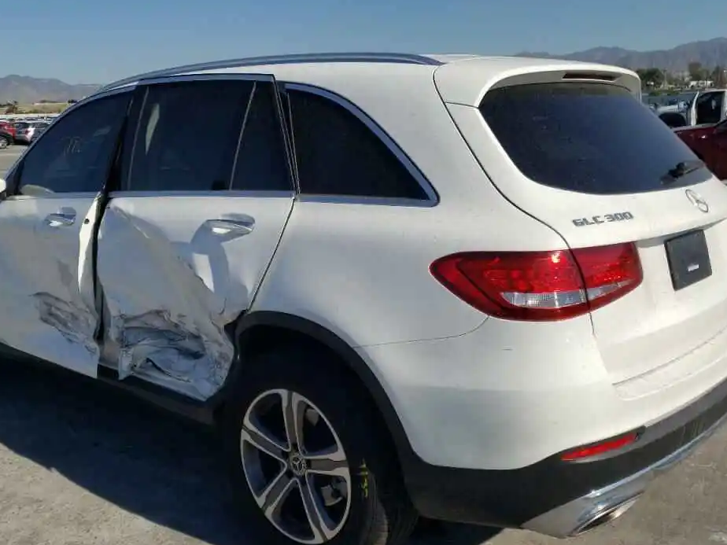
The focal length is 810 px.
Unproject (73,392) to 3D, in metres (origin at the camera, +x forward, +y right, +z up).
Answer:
(4.87, -1.77, -0.73)

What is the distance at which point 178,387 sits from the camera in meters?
3.41

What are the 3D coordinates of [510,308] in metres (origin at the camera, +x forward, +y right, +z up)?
(2.36, 0.42, -0.10)

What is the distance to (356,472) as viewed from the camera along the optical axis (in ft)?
8.78

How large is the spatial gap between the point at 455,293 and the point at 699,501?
1.79 meters

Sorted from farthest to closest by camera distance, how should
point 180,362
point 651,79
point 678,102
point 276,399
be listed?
point 651,79
point 678,102
point 180,362
point 276,399

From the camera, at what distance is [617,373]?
8.04ft

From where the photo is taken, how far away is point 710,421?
9.19ft

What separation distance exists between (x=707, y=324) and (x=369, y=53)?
1.58m

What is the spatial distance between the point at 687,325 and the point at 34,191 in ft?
10.6

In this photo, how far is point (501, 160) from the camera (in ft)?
8.30

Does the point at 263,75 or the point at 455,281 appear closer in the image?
the point at 455,281

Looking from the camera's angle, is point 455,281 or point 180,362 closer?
point 455,281

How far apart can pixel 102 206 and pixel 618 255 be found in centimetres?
232

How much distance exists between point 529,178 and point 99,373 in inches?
89.6

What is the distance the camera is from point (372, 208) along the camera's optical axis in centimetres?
270

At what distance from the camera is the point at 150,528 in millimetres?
3287

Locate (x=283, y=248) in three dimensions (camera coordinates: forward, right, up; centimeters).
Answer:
(285, -28, 9)

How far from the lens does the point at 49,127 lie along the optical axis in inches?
168

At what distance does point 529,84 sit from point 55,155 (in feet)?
8.43

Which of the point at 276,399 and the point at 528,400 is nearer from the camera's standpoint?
the point at 528,400

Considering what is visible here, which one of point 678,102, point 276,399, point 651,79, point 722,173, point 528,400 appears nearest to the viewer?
point 528,400

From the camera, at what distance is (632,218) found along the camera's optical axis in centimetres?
256
